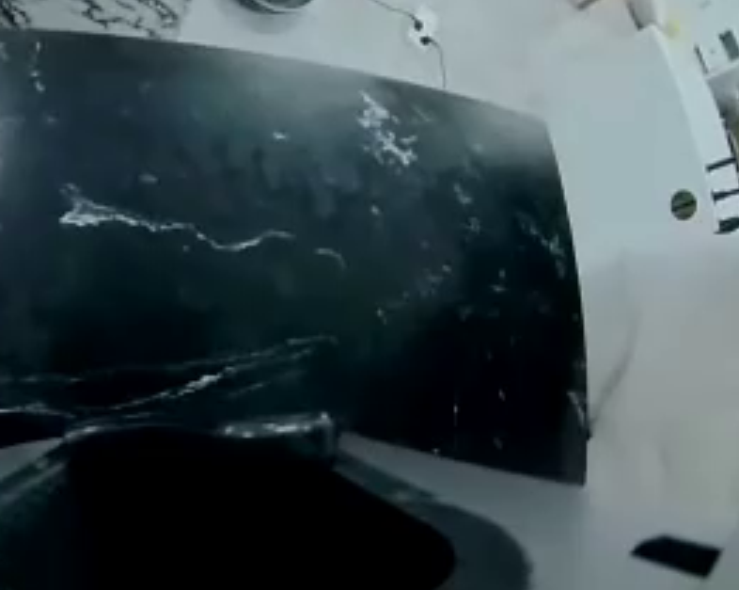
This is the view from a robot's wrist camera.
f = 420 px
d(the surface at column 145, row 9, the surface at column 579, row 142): 5.7 feet
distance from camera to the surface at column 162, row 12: 2.2 feet
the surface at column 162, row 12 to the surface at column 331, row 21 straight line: 2.3 feet
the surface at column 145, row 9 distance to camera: 2.2 feet
